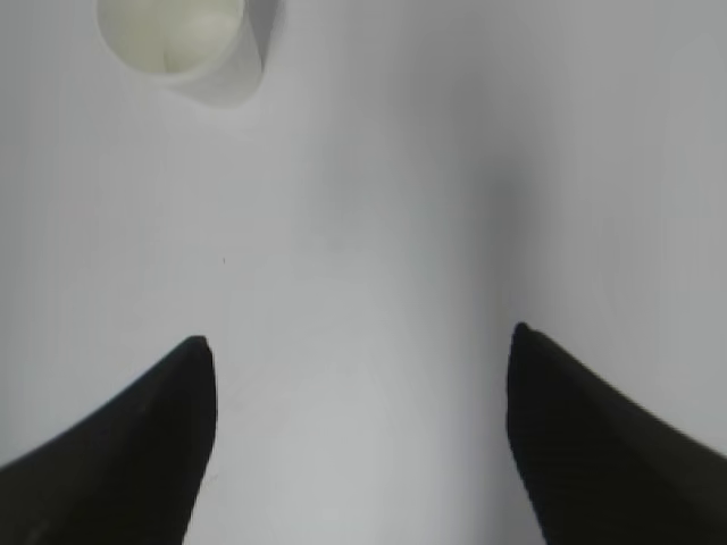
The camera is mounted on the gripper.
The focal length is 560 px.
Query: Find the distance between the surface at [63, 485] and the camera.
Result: Roughly 2.7 in.
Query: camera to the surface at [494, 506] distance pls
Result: 13.8 in from the camera.
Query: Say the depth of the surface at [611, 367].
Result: Close to 13.8 in.
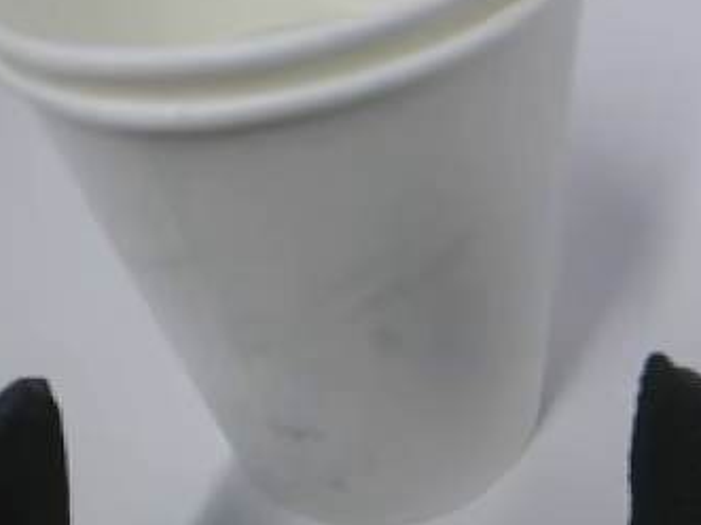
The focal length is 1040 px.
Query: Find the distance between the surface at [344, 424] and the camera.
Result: Roughly 5.1 in.
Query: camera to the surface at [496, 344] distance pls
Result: 5.2 in from the camera.
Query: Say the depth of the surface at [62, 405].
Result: Close to 7.3 in.
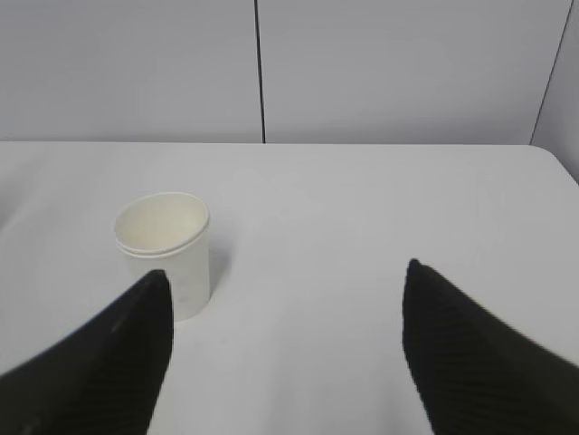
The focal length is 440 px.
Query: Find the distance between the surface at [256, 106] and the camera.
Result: Roughly 24.4 in.
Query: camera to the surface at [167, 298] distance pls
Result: 4.5 in from the camera.
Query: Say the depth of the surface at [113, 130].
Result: Close to 25.7 in.
